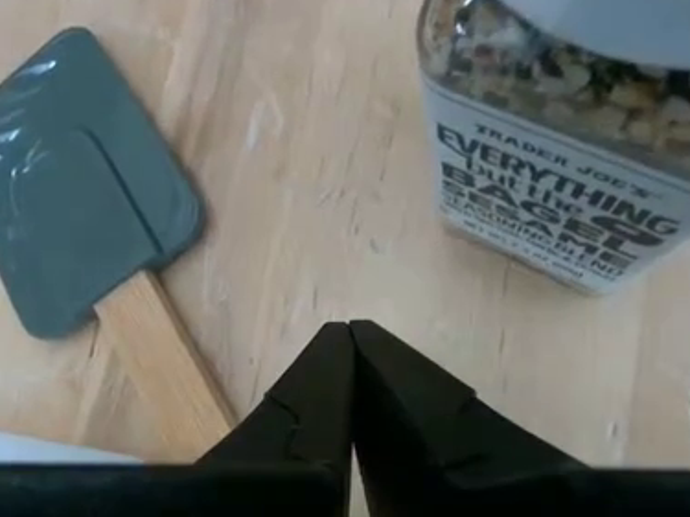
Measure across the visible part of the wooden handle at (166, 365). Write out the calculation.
Real span ≈ 1.9 cm
Endpoints: (134, 384), (195, 349)
Span in the image = sqrt((195 - 134)^2 + (384 - 349)^2) = 70 px
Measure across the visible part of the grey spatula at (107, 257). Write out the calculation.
Real span ≈ 6.3 cm
Endpoints: (17, 312), (199, 203)
Span in the image = sqrt((199 - 17)^2 + (312 - 203)^2) = 212 px
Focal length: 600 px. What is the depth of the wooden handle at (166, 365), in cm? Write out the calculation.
Distance from the camera = focal length * real span / span in the image = 600 * 1.9 / 70 = 16.3 cm
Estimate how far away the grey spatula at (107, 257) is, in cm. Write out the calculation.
Distance from the camera = focal length * real span / span in the image = 600 * 6.3 / 212 = 17.8 cm
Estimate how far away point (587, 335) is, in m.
0.135
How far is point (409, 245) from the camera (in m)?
0.152
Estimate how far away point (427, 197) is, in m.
0.153
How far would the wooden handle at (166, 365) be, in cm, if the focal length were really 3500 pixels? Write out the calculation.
Distance from the camera = focal length * real span / span in the image = 3500 * 1.9 / 70 = 95.0 cm
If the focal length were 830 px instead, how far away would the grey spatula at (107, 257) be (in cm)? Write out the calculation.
Distance from the camera = focal length * real span / span in the image = 830 * 6.3 / 212 = 24.7 cm
